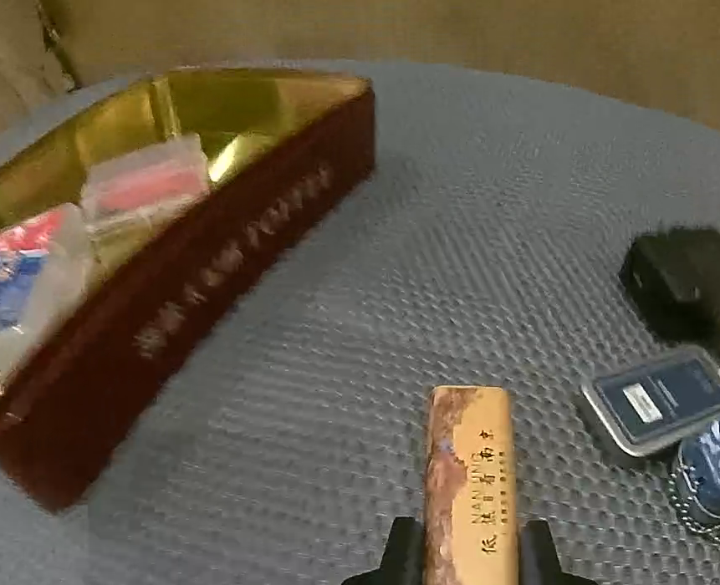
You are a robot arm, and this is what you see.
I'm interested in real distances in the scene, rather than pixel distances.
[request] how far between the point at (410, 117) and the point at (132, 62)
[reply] That's roughly 37.2 cm.
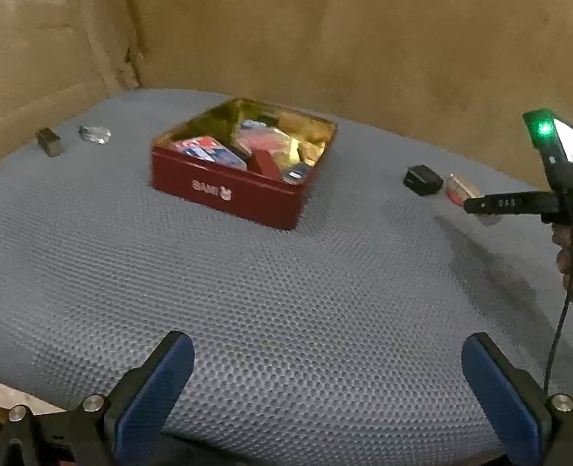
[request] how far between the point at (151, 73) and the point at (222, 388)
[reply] That's roughly 69.5 cm.
